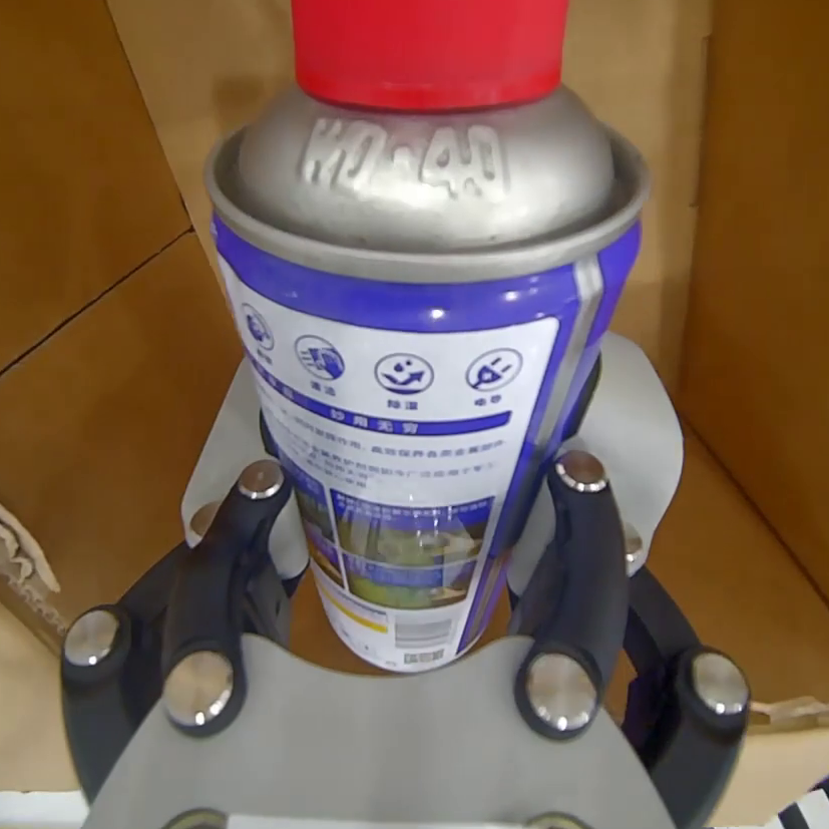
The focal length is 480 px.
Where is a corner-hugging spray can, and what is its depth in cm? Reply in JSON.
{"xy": [429, 233], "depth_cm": 5.6}
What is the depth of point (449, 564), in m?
0.09
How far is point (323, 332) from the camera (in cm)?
6.1
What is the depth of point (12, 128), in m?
0.12
